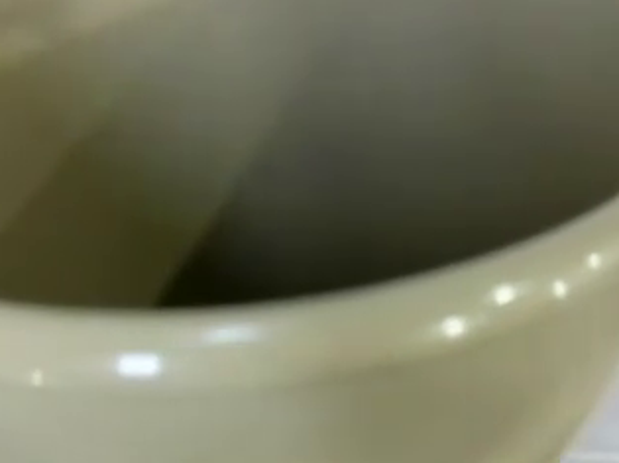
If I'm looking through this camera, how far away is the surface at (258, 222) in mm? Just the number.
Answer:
134
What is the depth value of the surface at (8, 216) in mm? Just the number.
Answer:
103
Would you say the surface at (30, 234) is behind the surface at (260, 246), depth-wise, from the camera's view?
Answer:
no
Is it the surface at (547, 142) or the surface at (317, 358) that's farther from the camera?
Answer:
surface at (547, 142)
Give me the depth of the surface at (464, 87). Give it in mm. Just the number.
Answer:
106
